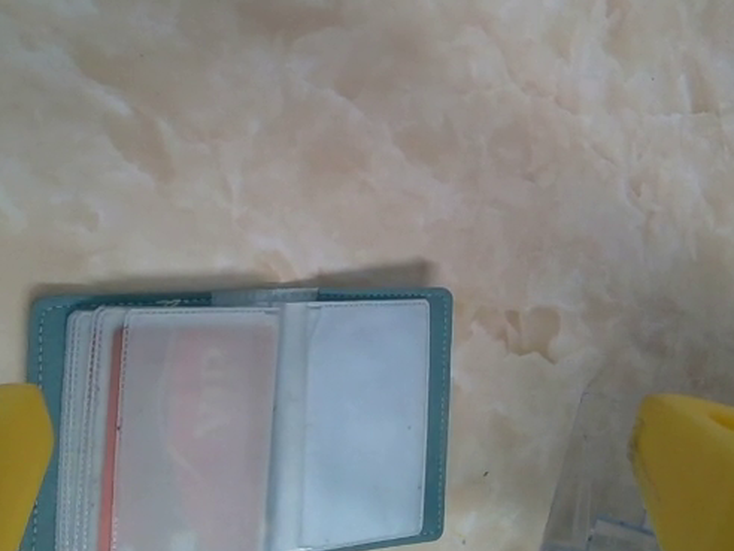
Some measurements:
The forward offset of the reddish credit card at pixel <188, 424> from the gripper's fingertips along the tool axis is 7.5 cm.
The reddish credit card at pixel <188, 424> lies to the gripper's left.
